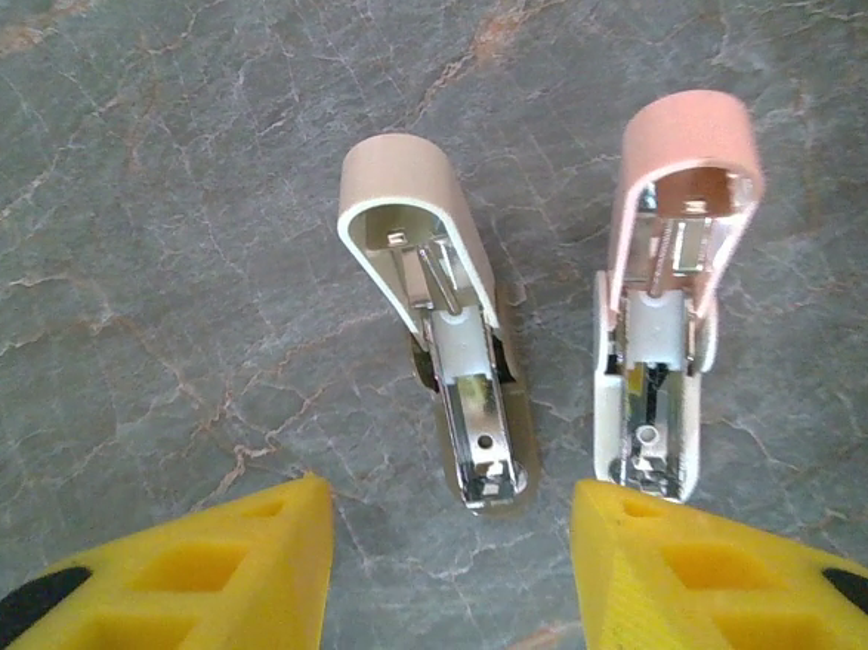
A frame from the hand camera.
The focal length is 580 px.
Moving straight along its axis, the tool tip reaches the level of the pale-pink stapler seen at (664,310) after 5.5 cm.
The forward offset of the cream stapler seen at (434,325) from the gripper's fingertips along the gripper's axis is 6.2 cm.
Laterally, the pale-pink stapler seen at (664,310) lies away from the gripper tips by 5.1 cm right.
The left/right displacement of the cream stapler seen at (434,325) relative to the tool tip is 0.5 cm left.
